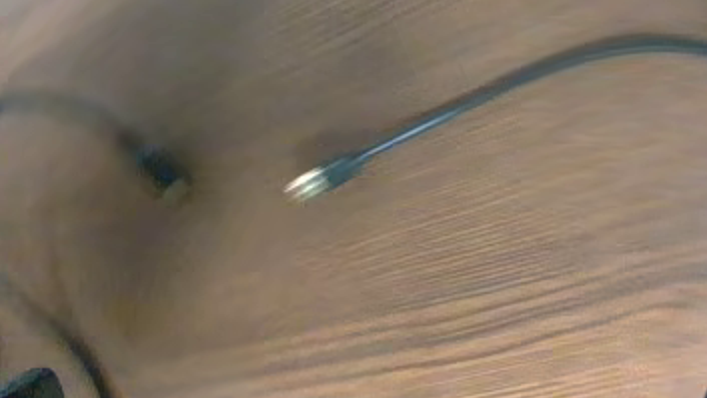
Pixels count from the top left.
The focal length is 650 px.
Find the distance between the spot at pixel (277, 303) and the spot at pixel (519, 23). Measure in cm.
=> 19.6
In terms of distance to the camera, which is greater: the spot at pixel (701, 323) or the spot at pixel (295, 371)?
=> spot at pixel (295, 371)
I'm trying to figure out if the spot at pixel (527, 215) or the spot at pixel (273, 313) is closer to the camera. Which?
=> spot at pixel (527, 215)
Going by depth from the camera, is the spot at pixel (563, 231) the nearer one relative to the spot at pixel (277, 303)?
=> yes
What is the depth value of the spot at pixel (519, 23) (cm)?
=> 31.1
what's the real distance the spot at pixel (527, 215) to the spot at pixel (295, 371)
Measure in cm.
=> 15.1
